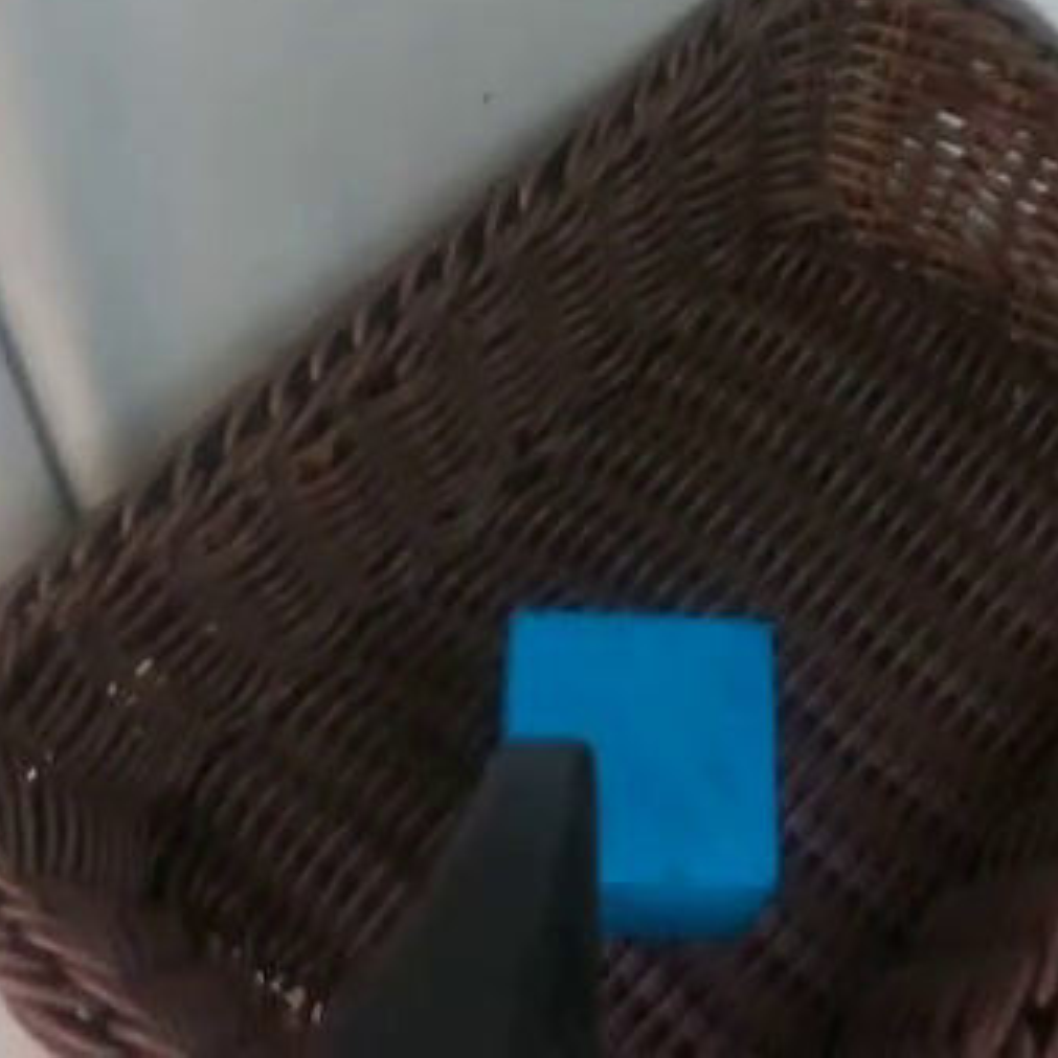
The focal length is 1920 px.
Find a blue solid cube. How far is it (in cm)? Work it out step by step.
Pixel: (663, 695)
Endpoints: (640, 616), (640, 937)
Size in the image = 937 − 616 = 321 px
True size ≈ 6.1 cm
Distance = focal length × true size / size in the image = 1920 × 6.1 / 321 = 36.5 cm
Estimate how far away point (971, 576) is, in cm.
42.4
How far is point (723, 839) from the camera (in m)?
0.338
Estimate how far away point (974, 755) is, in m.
0.402
